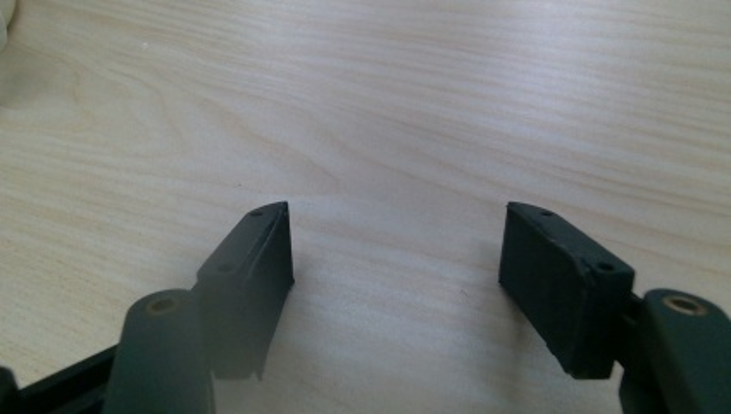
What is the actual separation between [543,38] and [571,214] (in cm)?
9.0

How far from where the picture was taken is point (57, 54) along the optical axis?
15.9cm

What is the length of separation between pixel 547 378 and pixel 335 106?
11.3cm

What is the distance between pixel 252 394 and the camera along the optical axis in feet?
0.306

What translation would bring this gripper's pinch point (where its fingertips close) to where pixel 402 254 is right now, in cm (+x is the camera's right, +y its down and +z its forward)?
(0.3, 0.8, 0.1)

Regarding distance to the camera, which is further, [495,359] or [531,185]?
[531,185]

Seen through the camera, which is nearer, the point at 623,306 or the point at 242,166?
the point at 623,306

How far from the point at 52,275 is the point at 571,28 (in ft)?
0.722

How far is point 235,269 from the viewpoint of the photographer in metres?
0.064

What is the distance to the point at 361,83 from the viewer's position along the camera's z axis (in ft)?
0.495

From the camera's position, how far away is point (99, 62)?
15.7 centimetres

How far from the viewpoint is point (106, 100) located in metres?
0.146

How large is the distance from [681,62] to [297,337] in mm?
189

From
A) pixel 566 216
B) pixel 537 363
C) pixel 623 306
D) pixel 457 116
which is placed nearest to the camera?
pixel 623 306

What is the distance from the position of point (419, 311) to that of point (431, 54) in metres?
0.111

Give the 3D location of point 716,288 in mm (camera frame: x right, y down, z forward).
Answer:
(102, 24, 108)

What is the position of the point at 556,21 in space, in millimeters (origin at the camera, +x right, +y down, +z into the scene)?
(88, -86, 172)

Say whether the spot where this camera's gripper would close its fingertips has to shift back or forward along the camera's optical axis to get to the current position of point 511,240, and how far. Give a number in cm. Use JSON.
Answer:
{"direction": "back", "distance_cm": 2.4}

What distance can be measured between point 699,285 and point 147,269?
0.162m

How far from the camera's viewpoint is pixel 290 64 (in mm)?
157

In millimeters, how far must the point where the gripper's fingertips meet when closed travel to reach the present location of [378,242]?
7

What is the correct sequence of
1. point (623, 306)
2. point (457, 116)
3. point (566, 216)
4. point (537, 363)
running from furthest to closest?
point (457, 116) > point (566, 216) > point (537, 363) > point (623, 306)

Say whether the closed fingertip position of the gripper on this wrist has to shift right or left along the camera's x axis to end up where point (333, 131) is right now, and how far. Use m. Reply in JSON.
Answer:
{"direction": "left", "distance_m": 0.020}

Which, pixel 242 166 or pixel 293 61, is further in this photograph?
pixel 293 61

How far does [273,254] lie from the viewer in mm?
78

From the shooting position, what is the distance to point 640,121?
0.141 metres

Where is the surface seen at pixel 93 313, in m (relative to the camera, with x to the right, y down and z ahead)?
(-0.076, 0.030, 0.104)
